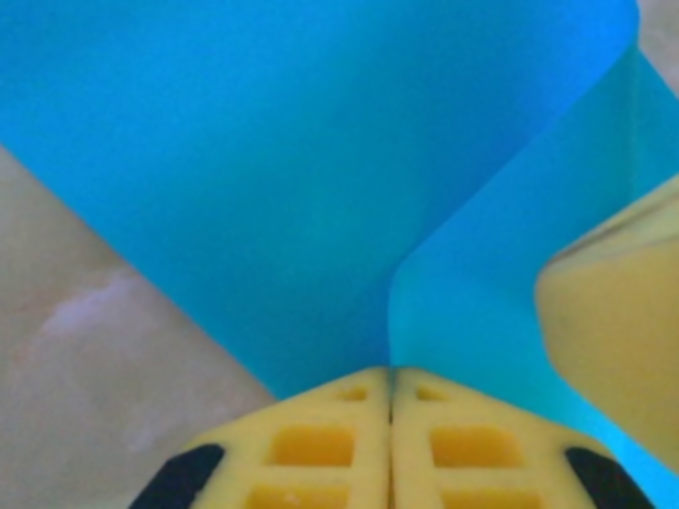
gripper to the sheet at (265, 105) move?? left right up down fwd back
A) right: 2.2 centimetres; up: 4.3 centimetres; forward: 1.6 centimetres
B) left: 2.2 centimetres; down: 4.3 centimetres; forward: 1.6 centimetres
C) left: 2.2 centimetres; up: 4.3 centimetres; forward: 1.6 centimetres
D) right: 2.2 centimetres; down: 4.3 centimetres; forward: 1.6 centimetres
C
